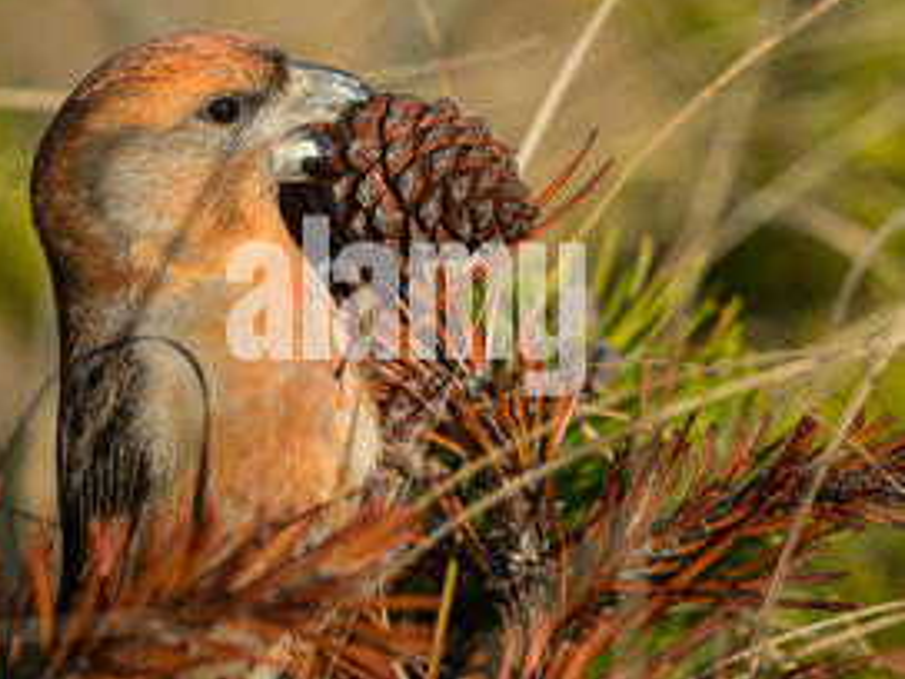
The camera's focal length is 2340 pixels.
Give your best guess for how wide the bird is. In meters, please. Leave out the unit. 0.040
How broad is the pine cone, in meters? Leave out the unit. 0.020
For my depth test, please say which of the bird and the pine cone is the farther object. bird
